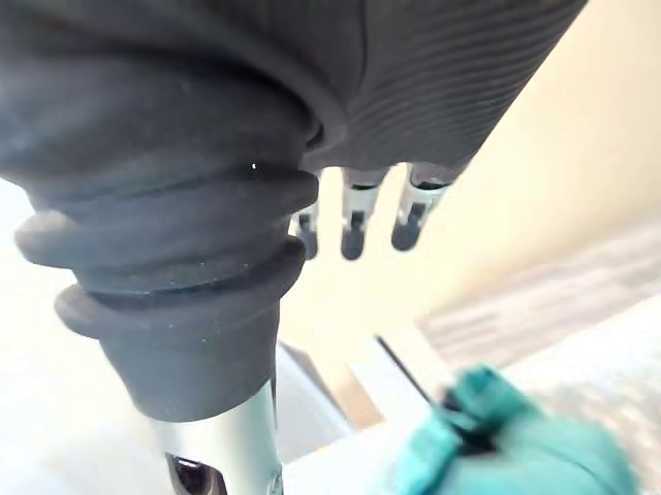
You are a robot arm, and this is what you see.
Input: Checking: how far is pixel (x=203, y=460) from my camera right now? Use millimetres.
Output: 85 millimetres
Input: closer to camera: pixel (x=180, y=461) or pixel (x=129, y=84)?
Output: pixel (x=129, y=84)
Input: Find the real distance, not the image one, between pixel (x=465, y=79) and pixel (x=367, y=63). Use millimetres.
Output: 20 millimetres
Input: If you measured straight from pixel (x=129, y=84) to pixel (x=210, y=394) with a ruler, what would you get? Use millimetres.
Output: 62 millimetres
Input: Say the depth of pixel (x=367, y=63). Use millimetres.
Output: 49 millimetres
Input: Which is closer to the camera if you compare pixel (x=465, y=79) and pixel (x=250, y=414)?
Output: pixel (x=465, y=79)
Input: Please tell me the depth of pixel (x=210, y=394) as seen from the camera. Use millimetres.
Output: 70 millimetres
